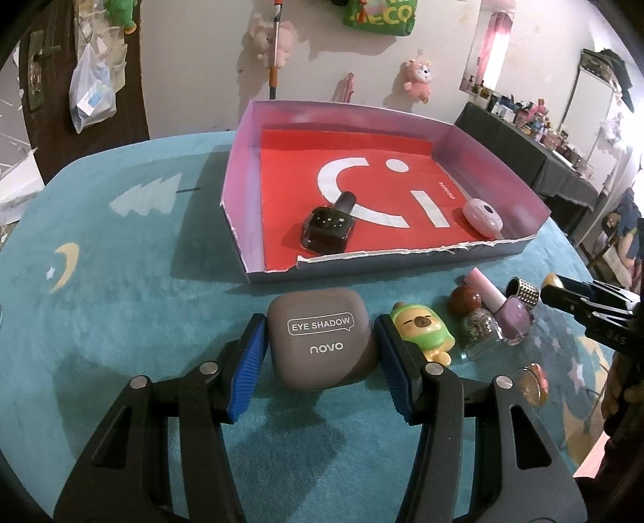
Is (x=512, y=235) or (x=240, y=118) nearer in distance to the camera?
(x=512, y=235)

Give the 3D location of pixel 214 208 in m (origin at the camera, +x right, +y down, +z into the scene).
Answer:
(-0.099, -0.045, 0.216)

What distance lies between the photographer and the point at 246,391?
78 mm

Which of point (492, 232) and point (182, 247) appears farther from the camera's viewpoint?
point (492, 232)

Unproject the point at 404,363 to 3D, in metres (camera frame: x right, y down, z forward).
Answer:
(0.030, 0.038, 0.079)

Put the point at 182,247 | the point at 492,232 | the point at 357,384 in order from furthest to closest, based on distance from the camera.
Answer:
1. the point at 492,232
2. the point at 182,247
3. the point at 357,384

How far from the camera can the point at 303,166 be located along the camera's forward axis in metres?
0.28

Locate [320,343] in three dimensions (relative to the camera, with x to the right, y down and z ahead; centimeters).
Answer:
(0.0, 3.7, 10.2)

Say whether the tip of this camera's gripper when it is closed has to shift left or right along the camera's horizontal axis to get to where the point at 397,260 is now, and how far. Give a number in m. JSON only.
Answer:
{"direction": "right", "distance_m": 0.053}

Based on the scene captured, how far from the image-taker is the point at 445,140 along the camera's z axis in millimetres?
336

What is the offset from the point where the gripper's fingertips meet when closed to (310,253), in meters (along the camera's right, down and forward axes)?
(-0.006, -0.037, 0.059)

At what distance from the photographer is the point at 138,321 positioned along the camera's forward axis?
134mm

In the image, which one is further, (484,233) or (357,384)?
(484,233)

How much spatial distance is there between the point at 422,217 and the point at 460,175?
0.539ft

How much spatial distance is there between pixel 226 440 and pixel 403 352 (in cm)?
10.4

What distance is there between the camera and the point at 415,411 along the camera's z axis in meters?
0.06

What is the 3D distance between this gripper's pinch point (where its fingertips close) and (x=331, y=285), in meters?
0.05

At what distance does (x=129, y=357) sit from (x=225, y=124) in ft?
4.26

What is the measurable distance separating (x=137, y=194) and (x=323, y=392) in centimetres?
27.4

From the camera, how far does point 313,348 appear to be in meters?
0.10

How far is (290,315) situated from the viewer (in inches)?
4.28

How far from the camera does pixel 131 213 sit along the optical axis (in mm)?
200

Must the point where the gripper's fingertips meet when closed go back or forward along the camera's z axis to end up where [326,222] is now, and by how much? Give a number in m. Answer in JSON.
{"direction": "forward", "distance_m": 0.050}

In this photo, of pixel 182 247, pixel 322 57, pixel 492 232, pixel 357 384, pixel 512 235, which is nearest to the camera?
pixel 357 384

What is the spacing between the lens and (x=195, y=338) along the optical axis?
13.6cm

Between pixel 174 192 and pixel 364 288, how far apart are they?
0.21 metres

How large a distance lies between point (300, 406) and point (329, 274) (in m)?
0.09
